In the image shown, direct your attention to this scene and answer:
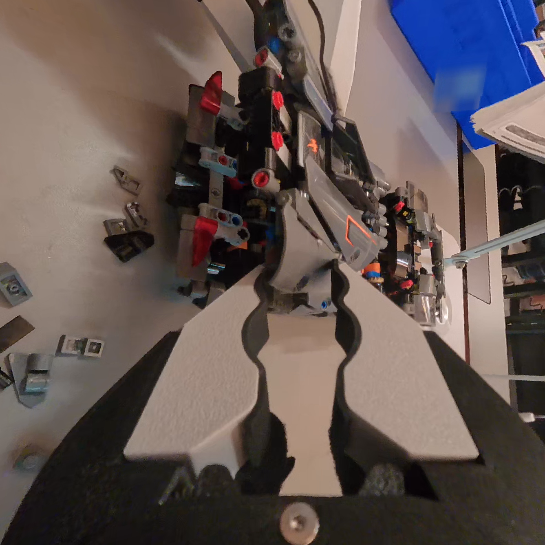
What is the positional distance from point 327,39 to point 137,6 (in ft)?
0.42

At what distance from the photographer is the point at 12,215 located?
15.6 centimetres

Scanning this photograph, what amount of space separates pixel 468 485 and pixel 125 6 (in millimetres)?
267

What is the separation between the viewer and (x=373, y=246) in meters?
0.18

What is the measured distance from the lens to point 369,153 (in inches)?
13.44

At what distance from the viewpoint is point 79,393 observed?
0.514 ft

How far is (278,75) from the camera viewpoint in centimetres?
13.9

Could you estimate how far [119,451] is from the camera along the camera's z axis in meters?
0.06

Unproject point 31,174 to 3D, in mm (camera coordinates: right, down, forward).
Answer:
(-106, -43, 164)

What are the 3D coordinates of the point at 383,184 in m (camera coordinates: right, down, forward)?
(0.091, -0.069, 0.258)

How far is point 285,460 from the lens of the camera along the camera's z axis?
8.42 inches

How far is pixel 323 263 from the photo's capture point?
0.13m

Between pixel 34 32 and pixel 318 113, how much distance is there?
0.464 ft

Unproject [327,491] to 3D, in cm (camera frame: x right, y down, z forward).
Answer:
(4.3, 16.4, 23.1)

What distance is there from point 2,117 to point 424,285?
277mm

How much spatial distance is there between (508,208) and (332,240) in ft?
6.64

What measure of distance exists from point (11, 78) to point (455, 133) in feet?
1.77

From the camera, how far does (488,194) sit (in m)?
0.57
